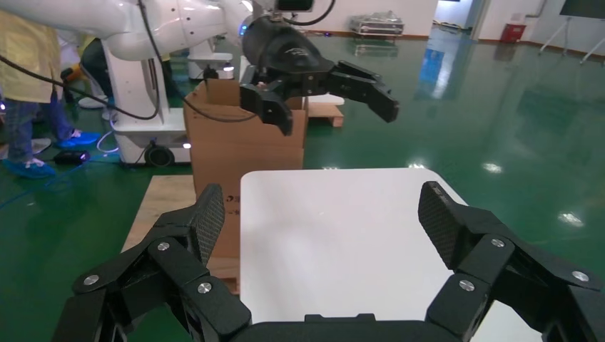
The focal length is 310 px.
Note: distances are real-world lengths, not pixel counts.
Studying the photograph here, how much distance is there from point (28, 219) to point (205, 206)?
8.185 feet

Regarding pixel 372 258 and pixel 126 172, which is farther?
pixel 126 172

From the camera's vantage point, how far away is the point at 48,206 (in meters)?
2.046

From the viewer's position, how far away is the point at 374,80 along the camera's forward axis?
32.5cm

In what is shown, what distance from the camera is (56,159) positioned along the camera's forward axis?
8.112 feet

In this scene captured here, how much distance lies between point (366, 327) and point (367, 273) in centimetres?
57.2

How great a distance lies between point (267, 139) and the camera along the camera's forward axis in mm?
1082

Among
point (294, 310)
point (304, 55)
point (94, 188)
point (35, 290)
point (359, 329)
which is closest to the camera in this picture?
point (359, 329)

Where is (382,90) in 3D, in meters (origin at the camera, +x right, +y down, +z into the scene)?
(0.077, -0.083, 0.307)

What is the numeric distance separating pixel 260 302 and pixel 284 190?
0.339 m

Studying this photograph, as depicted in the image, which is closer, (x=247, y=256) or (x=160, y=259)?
(x=160, y=259)

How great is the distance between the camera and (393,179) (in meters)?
0.876

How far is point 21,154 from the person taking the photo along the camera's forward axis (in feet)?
7.312

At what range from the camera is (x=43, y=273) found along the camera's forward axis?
5.219 ft

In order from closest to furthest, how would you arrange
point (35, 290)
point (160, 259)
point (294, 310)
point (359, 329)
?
point (359, 329) → point (160, 259) → point (294, 310) → point (35, 290)

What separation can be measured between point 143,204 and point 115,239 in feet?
1.163

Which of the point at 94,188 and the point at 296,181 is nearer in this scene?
the point at 296,181

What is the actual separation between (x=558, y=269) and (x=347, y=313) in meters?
0.494

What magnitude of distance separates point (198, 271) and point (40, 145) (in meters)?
3.367

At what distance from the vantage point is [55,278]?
5.148 feet

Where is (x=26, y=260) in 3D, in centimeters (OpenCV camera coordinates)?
(-149.7, 46.4, 166.1)

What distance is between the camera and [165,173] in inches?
95.53

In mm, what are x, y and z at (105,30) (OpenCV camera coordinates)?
(-367, -265, 568)
